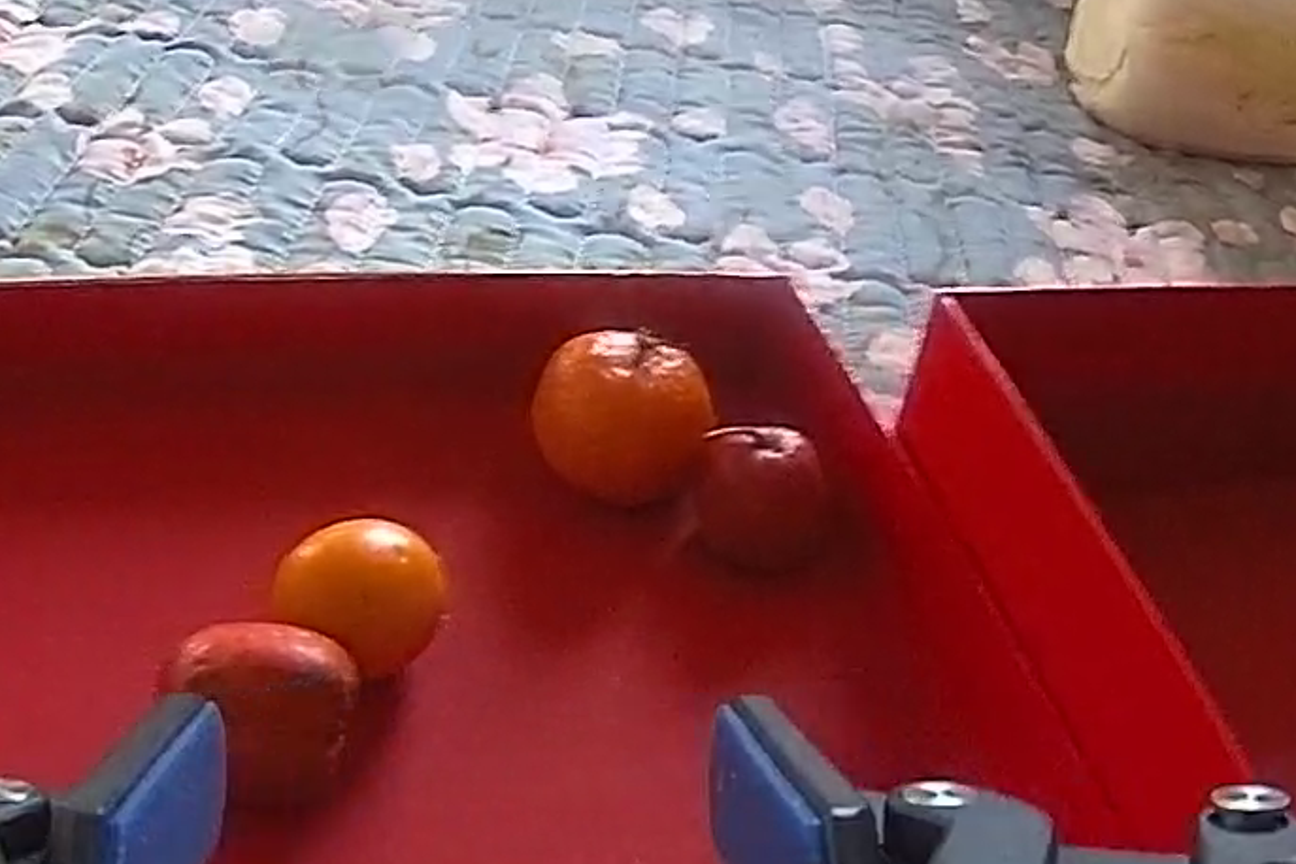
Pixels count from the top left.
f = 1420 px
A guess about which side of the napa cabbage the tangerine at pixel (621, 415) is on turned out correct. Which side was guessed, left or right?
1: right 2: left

2: left

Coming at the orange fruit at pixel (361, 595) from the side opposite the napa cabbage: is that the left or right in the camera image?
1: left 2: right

1: left

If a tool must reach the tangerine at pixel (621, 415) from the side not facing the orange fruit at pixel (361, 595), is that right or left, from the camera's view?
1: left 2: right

2: right

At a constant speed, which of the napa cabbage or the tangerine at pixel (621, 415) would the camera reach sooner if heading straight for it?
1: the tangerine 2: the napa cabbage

1: the tangerine

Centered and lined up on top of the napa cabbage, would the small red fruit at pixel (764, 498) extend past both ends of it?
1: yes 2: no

2: no

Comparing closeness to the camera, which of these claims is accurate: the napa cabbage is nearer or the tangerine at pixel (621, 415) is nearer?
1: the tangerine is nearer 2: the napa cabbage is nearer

1: the tangerine is nearer

